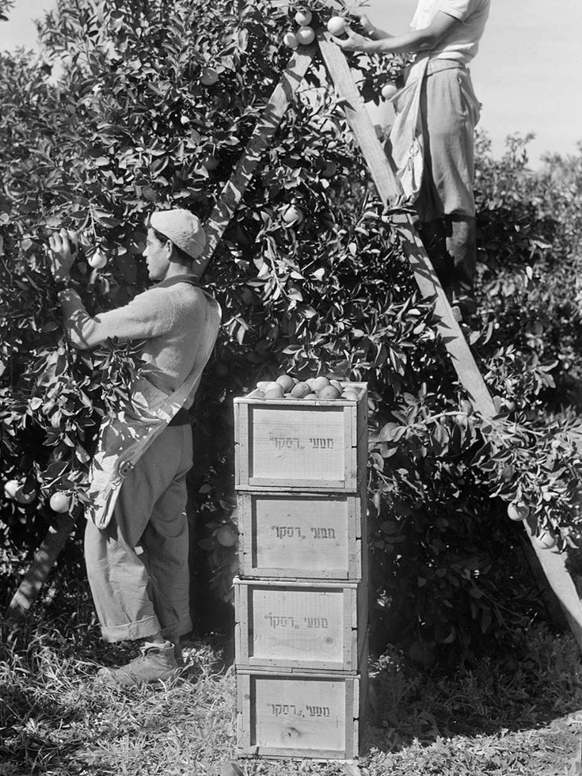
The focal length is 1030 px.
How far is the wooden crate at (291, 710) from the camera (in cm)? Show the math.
Endpoints: (235, 716), (361, 716)
Real size: about 39.3 cm
Apparent size = 361 - 235 = 126 px
Depth = focal length * real size / apparent size = 1030 * 39.3 / 126 = 321.3 cm
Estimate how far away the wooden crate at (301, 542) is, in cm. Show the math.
Endpoints: (238, 533), (366, 536)
Real size: about 39.5 cm
Apparent size = sqrt((366 - 238)^2 + (536 - 533)^2) = 128 px
Depth = focal length * real size / apparent size = 1030 * 39.5 / 128 = 317.9 cm
